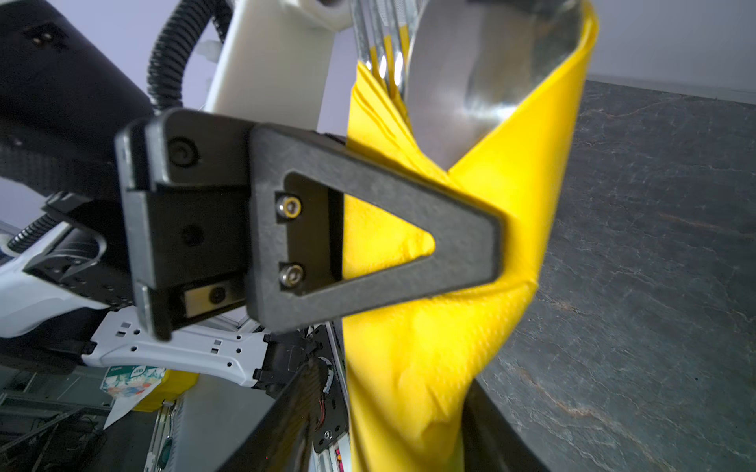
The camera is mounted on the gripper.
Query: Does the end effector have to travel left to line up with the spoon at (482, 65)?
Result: Nope
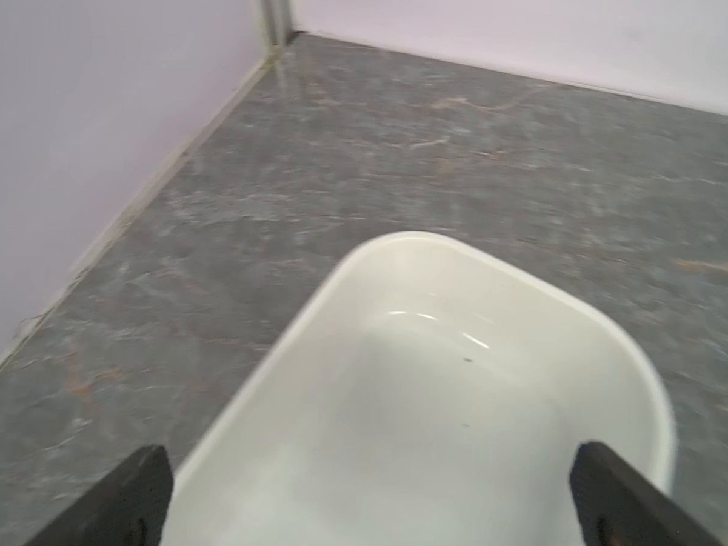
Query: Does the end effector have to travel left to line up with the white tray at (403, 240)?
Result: Nope
